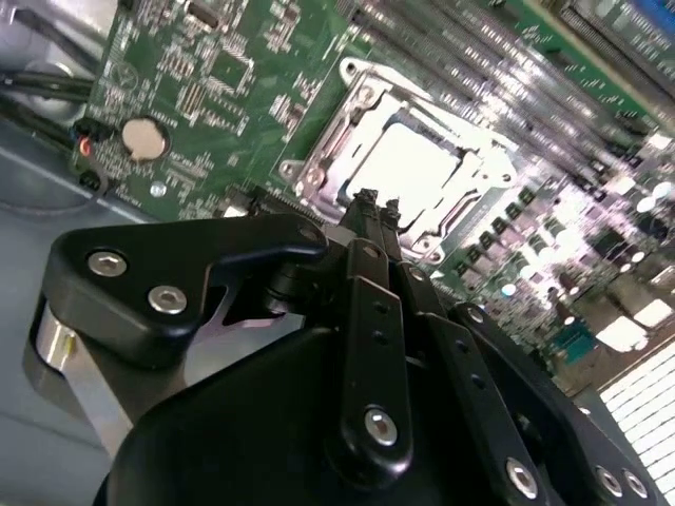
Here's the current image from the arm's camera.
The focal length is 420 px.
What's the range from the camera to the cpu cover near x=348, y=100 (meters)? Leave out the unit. 0.188
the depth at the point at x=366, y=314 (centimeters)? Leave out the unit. 8.7
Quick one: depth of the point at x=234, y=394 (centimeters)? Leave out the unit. 6.5
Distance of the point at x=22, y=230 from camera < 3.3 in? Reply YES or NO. NO
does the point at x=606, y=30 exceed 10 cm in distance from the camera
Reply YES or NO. YES
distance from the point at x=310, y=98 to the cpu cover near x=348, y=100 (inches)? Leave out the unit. 0.7
